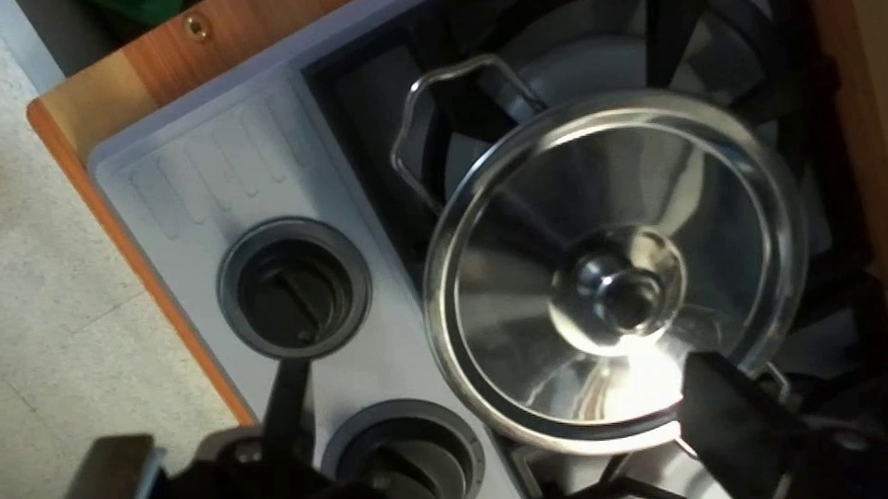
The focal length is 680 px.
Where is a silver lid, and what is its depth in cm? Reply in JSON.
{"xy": [617, 261], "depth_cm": 17.2}
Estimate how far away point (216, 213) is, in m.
0.215
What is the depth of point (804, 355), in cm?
24.7
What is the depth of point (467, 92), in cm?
19.3
